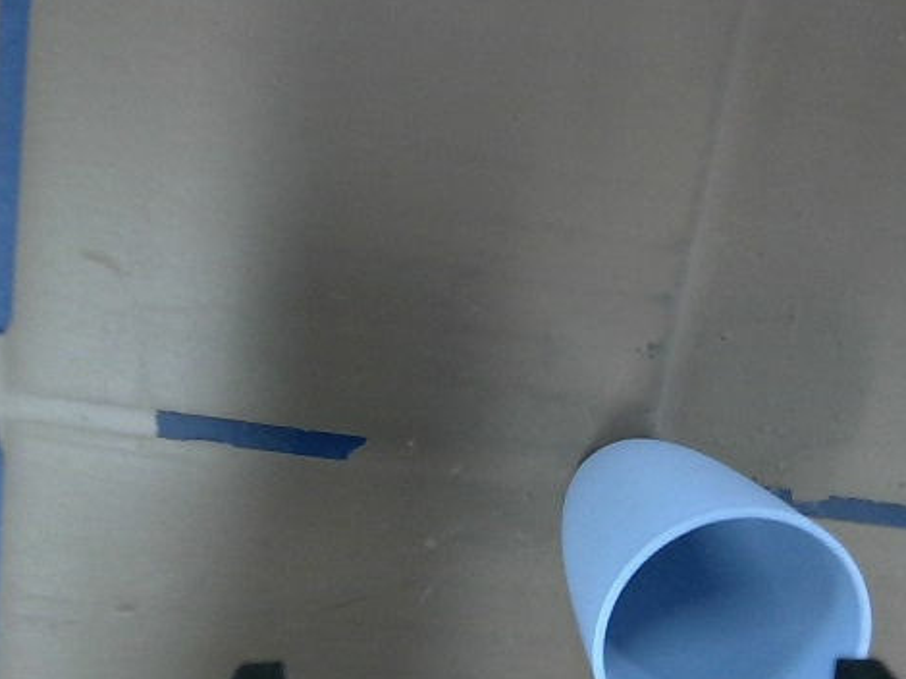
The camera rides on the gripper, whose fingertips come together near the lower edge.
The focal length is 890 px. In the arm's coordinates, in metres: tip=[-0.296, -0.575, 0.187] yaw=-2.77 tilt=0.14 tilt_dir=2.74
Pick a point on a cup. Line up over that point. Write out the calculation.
Cup: at (718, 604)
Going straight down, the gripper lands at: (478, 402)
Offset right in the picture ≈ 0.083 m
Offset up in the picture ≈ -0.068 m
Picture right, in the arm's axes = (cos(yaw), sin(yaw)) = (cos(-2.77), sin(-2.77)) = (-0.932, -0.363)
Picture up, in the arm's axes = (-sin(yaw), cos(yaw)) = (0.363, -0.932)
Move = offset right * picture right + offset up * picture up = 0.083 * (-0.932, -0.363) + (-0.068) * (0.363, -0.932) = (-0.102, 0.033) m
New position = tip + move = (-0.296, -0.575) + (-0.102, 0.033) = (-0.398, -0.542) m
Distance to move = sqrt((-0.102)^2 + 0.033^2) = 0.107 m
Lined up already (within 0.02 m)? 0.107 >= 0.02, so no
